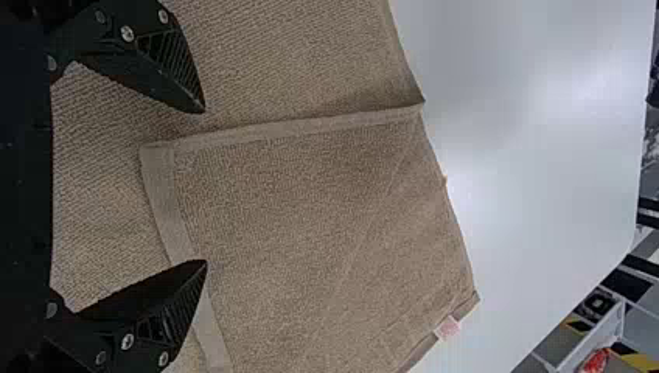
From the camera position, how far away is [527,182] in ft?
1.23

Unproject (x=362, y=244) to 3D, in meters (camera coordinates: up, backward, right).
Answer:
(-0.050, -0.281, 0.024)

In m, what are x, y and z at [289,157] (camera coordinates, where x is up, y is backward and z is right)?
(0.018, -0.227, -0.030)

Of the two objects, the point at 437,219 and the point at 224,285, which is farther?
the point at 437,219

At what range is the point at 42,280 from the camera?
0.351ft

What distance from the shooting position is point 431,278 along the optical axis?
1.099ft

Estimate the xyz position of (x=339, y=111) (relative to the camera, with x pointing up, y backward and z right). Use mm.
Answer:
(52, -238, 4)

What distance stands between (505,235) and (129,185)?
0.37 metres

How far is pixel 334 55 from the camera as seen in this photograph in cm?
22.5

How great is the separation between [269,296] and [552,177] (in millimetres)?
356

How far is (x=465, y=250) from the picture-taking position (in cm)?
35.1

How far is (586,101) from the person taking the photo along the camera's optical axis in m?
0.39

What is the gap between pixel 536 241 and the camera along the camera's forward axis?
0.42m

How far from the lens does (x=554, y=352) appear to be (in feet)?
6.12

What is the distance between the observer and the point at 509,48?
0.30 metres

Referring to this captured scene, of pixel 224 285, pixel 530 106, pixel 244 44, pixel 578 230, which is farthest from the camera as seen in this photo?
pixel 578 230

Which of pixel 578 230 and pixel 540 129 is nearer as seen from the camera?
pixel 540 129

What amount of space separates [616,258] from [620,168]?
180 mm

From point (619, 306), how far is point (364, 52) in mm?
2063

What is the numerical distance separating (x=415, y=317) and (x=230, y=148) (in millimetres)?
252

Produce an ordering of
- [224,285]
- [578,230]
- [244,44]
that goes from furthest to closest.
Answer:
1. [578,230]
2. [224,285]
3. [244,44]

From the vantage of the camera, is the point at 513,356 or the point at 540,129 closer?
the point at 540,129

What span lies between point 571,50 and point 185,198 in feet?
1.30
